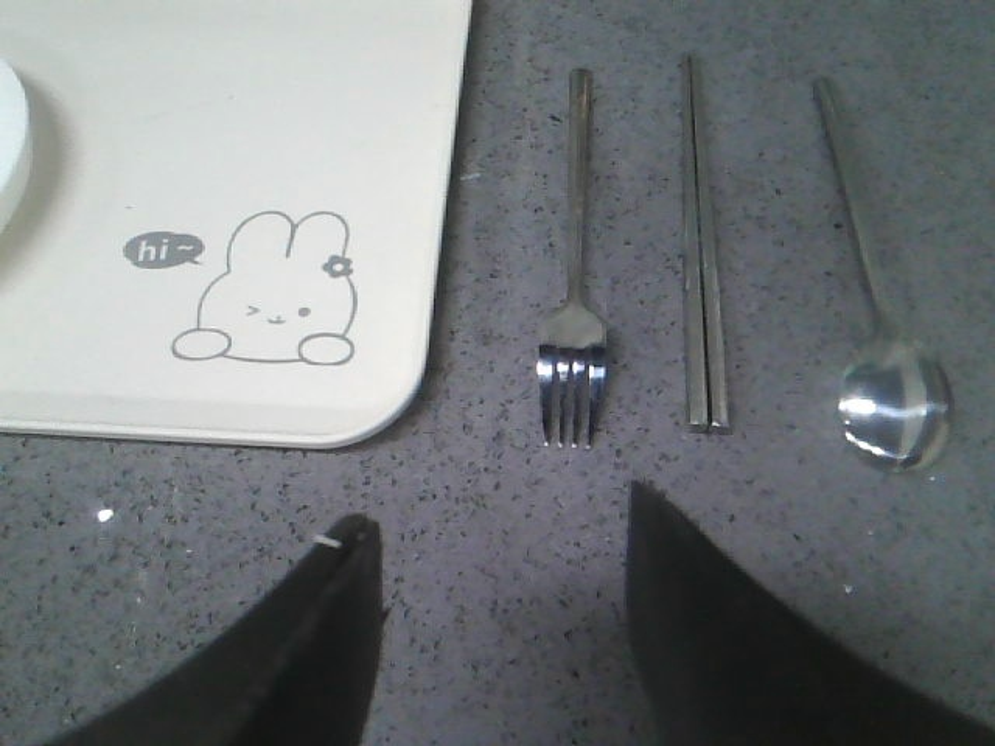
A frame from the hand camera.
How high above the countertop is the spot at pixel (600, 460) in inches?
0.0 inches

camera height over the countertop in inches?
9.6 inches

